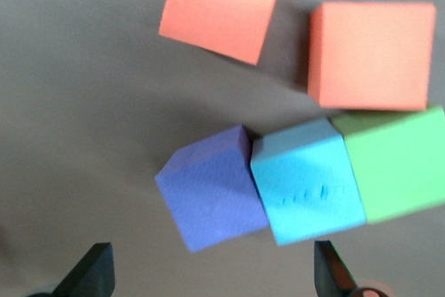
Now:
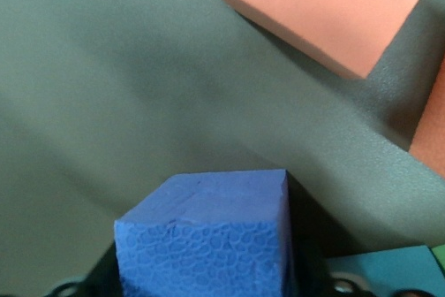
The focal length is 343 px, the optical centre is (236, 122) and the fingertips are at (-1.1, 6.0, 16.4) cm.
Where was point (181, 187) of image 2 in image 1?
[184, 152]
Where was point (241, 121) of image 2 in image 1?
[207, 104]
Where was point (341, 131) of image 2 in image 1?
[266, 92]
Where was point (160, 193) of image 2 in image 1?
[173, 158]
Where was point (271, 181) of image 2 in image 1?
[233, 133]
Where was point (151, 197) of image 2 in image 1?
[169, 161]
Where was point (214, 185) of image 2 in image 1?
[202, 145]
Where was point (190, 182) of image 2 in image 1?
[188, 149]
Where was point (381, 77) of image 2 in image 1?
[279, 54]
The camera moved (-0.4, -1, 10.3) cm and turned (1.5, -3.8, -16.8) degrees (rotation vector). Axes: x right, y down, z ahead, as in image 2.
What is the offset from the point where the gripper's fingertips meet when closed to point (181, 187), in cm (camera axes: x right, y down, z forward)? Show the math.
In image 1: (184, 152)
Lens distortion: small
Corrected for the turn = (184, 152) rotated by (-1.5, 3.8, 16.8) degrees = (199, 148)
Shift in y = 148 - 187 = -39 px
Pixels from centre = 148 - 122 = 26 px
Depth = (focal length * move down - pixels from centre * move ahead) / shift = (343 * (-1) - 26 * 10.3) / (-39) = (-343 - 267.8) / (-39) = -610.8 / (-39) = 15.7 cm
Right of the camera = (x - centre x) * depth / focal length = (181 - 236) * 15.7 / 343 = -2.5 cm
Down from the camera = (y - centre y) * depth / focal length = (187 - 122) * 15.7 / 343 = 3.0 cm
From the fingertips = (right, down, depth) - fingertips = (-2.5, 3.0, 15.7) - (-1.1, 6.0, 16.4) = (-1.4, -3.0, -0.7) cm
Is that point where the fingertips would close? no
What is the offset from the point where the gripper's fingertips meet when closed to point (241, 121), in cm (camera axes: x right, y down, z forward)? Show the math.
In image 1: (207, 104)
Lens distortion: small
Corrected for the turn = (207, 104) rotated by (-1.5, 3.8, 16.8) degrees = (235, 109)
Shift in y = 109 - 121 = -12 px
Pixels from centre = 109 - 122 = -13 px
Depth = (focal length * move down - pixels from centre * move ahead) / shift = (343 * (-1) - (-13) * 10.3) / (-12) = (-343 - (-133.9)) / (-12) = -209.1 / (-12) = 17.4 cm
Right of the camera = (x - centre x) * depth / focal length = (241 - 236) * 17.4 / 343 = 0.3 cm
Down from the camera = (y - centre y) * depth / focal length = (121 - 122) * 17.4 / 343 = -0.1 cm
From the fingertips = (right, down, depth) - fingertips = (0.3, -0.1, 17.4) - (-1.1, 6.0, 16.4) = (1.4, -6.1, 1.0) cm
Is that point where the fingertips would close? no
